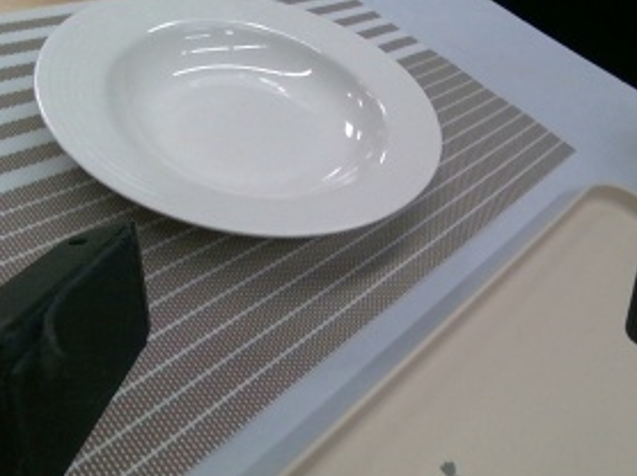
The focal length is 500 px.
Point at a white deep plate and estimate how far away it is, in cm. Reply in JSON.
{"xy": [232, 110], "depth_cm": 29.7}
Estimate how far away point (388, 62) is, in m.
0.326
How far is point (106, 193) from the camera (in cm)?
24.1
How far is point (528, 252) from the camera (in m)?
0.280
